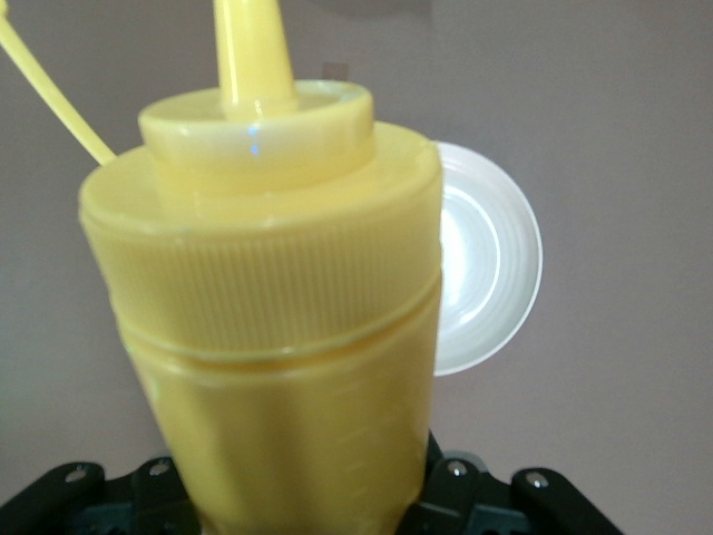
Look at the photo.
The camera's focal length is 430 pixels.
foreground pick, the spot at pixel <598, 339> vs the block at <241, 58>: not in frame
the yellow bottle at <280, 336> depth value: 5cm
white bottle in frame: no
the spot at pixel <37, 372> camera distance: 45cm
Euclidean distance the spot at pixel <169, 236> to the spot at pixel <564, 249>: 38cm
